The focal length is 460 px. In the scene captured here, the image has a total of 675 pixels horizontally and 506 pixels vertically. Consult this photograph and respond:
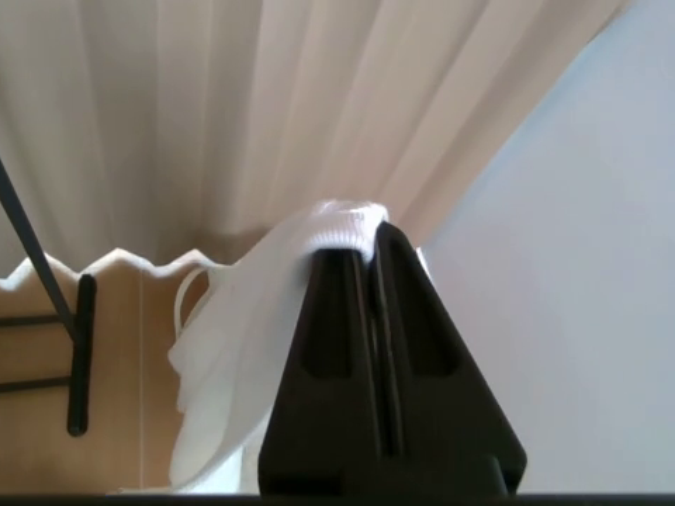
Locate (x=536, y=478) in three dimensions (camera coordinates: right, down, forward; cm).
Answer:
(44.8, 50.9, 103.3)

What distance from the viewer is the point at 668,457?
0.755 metres

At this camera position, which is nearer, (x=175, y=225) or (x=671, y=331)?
(x=671, y=331)

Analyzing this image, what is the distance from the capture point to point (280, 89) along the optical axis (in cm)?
83.6

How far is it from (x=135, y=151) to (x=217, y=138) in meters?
0.165

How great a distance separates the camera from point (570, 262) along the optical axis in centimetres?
92.9

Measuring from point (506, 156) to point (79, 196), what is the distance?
0.984 m

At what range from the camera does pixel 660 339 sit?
76.5cm

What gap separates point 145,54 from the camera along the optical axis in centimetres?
71.4

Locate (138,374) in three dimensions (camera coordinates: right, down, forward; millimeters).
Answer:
(-503, 308, 1142)

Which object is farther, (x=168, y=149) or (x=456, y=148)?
(x=456, y=148)

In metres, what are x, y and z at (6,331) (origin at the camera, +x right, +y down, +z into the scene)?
(-0.820, 0.193, 1.106)

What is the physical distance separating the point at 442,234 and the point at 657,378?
68.2cm

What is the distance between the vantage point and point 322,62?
80.7 cm

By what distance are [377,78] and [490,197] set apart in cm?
45.8

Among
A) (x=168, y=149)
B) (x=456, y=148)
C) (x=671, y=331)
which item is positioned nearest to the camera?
(x=671, y=331)

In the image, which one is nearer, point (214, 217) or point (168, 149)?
point (168, 149)

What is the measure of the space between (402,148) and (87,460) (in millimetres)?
1009

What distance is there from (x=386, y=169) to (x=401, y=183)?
3.36 inches

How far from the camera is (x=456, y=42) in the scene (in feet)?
2.722

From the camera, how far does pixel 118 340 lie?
1.170 m

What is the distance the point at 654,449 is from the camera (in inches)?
30.63

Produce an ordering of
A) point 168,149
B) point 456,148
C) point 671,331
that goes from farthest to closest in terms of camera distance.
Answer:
1. point 456,148
2. point 168,149
3. point 671,331
